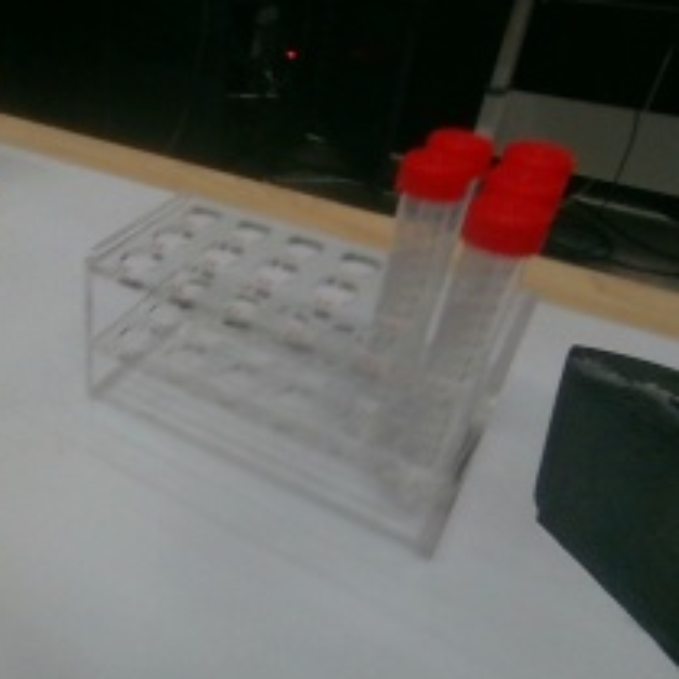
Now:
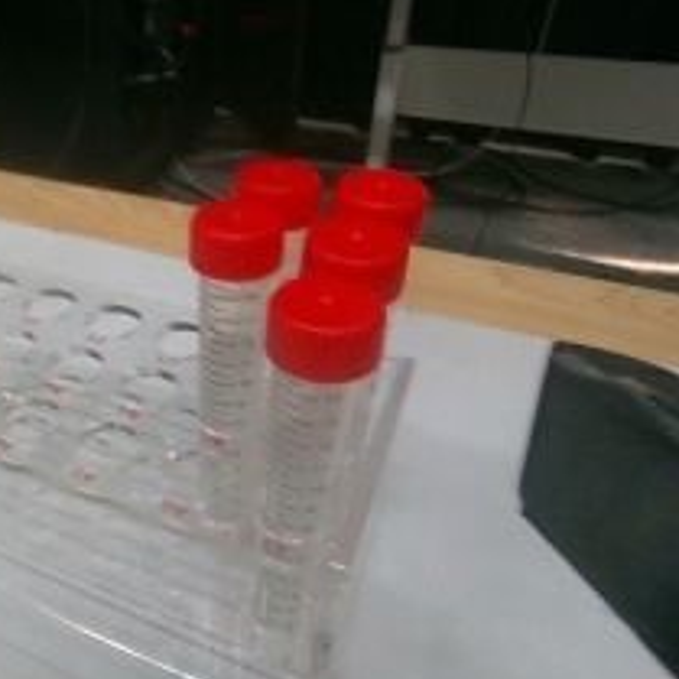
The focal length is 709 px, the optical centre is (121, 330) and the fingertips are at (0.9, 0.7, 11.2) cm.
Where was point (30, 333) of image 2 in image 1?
[238, 249]
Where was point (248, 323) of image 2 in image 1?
[432, 238]
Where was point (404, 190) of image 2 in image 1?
[556, 158]
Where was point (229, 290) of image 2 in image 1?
[421, 214]
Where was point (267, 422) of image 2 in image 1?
[443, 304]
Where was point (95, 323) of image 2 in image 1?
[287, 248]
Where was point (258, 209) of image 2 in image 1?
[450, 157]
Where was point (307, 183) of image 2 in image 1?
[481, 147]
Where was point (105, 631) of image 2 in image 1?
[276, 471]
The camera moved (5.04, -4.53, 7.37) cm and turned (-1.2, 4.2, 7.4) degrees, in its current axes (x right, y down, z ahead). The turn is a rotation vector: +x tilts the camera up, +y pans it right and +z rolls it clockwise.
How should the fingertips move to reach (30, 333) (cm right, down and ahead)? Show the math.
Same point in image 1: (238, 249)
Lens distortion: small
Without the rotation = (238, 249) rotated by (1.2, -4.2, -7.4) degrees = (173, 224)
Disparity in x = 173 - 30 = 143 px
Pixels from centre = 173 - 121 = 52 px
Depth = (focal length · move right - pixels from centre · move ahead) / disparity = (709 · 5.04 - 52 · 7.37) / 143 = (3573.36 - 383.24) / 143 = 3190.12 / 143 = 22.3 cm
Right of the camera = (x - centre x) · depth / focal length = (30 - 121) · 22.3 / 709 = -2.9 cm
Down from the camera = (y - centre y) · depth / focal length = (333 - 330) · 22.3 / 709 = 0.1 cm
From the fingertips = (right, down, depth) - fingertips = (-2.9, 0.1, 22.3) - (0.9, 0.7, 11.2) = (-3.8, -0.6, 11.1) cm
Between the fingers? no
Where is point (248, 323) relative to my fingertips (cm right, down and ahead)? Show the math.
Same point in image 1: (432, 238)
Lens distortion: small
Without the rotation = (432, 238) rotated by (1.2, -4.2, -7.4) degrees = (358, 191)
Disparity in y = 191 - 323 = -132 px
Pixels from centre = 191 - 330 = -139 px
Depth = (focal length · move down - pixels from centre · move ahead) / disparity = (709 · (-4.53) - (-139) · 7.37) / (-132) = (-3211.77 - (-1024.43)) / (-132) = -2187.34 / (-132) = 16.6 cm
Right of the camera = (x - centre x) · depth / focal length = (248 - 121) · 16.6 / 709 = 3.0 cm
Down from the camera = (y - centre y) · depth / focal length = (323 - 330) · 16.6 / 709 = -0.2 cm
From the fingertips = (right, down, depth) - fingertips = (3.0, -0.2, 16.6) - (0.9, 0.7, 11.2) = (2.1, -0.9, 5.4) cm
Between the fingers? no
